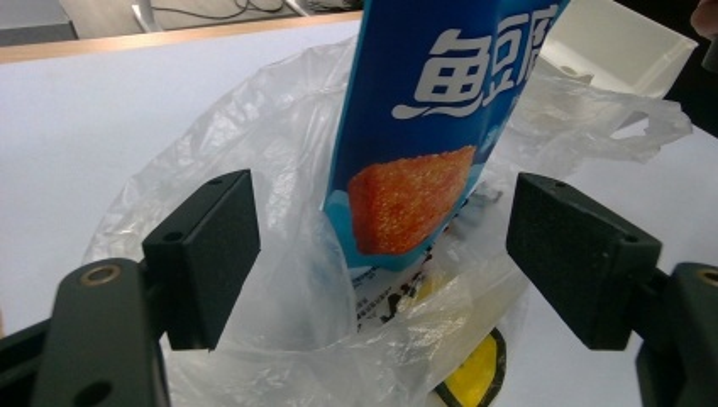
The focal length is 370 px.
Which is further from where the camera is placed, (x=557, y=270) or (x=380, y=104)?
(x=380, y=104)

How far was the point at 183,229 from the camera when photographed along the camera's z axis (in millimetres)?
73

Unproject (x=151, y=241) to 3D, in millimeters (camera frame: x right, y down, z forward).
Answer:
(-40, 7, 70)

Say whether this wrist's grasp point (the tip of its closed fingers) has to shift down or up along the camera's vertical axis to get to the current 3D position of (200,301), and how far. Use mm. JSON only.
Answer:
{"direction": "down", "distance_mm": 24}

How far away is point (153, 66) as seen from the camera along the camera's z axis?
1.142 feet

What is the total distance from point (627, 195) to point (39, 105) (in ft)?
1.740

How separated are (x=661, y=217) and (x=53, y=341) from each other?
450 mm

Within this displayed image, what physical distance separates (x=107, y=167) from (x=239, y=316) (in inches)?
6.20

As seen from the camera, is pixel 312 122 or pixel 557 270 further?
pixel 312 122

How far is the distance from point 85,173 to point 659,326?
0.317 meters

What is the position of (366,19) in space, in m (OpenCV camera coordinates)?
(0.002, -0.053, 0.105)

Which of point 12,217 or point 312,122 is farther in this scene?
point 12,217

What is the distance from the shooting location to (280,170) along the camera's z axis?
0.613ft

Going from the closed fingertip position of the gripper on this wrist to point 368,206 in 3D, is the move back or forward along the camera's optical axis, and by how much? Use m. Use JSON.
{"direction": "forward", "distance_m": 0.074}

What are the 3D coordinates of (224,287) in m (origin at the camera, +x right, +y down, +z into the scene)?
(-0.031, 0.019, 0.085)

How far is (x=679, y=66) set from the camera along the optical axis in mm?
465

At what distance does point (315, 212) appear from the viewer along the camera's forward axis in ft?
0.561

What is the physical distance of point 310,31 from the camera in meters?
0.456

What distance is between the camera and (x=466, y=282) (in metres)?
0.166

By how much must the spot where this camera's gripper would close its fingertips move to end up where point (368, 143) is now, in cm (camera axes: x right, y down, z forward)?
(-0.1, -2.0, 4.2)

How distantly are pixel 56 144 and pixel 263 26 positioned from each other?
276 millimetres

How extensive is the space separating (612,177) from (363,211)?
12.83 inches

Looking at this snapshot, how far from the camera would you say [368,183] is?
0.170 meters

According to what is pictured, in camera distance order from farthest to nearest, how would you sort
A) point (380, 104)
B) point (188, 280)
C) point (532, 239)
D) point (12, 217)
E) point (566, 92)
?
1. point (566, 92)
2. point (12, 217)
3. point (380, 104)
4. point (532, 239)
5. point (188, 280)

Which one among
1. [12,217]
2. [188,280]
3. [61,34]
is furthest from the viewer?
[61,34]

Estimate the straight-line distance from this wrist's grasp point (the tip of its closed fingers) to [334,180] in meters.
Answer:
0.054

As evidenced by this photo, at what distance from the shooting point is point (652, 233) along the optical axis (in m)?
0.335
